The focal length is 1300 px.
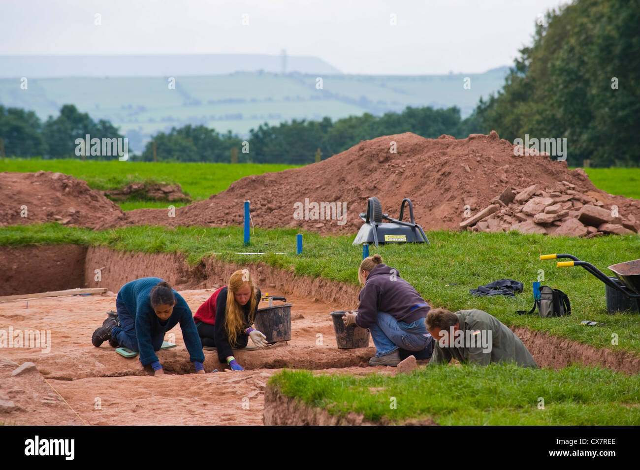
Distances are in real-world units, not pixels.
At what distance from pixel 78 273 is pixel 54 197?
6.87m

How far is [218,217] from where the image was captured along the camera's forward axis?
3709cm

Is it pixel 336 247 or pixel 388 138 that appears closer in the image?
pixel 336 247

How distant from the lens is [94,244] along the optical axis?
1289 inches

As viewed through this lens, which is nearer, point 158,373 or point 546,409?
point 546,409

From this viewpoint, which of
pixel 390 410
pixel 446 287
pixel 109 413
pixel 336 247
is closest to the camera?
pixel 390 410

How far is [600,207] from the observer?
30.0 meters

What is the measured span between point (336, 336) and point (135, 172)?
39227 mm

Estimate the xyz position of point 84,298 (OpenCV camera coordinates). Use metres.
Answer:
(-4.52, 1.23, 25.02)

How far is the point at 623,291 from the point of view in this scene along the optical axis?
15.2 meters

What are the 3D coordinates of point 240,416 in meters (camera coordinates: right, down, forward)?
(-0.73, 1.65, 11.81)

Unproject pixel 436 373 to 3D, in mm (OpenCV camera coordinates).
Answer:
(1038, 1234, 11609)

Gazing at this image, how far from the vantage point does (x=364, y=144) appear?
133 feet

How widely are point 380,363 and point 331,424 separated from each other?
218 inches

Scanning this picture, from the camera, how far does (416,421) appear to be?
30.4ft

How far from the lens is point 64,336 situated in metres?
18.2

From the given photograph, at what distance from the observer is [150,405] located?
12.3 meters

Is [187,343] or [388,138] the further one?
[388,138]

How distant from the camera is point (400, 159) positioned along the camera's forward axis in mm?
38062

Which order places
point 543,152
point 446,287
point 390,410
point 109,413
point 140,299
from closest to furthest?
1. point 390,410
2. point 109,413
3. point 140,299
4. point 446,287
5. point 543,152

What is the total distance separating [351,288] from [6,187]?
64.4 feet

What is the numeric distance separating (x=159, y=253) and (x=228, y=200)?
380 inches

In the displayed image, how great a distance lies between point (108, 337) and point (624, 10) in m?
55.9
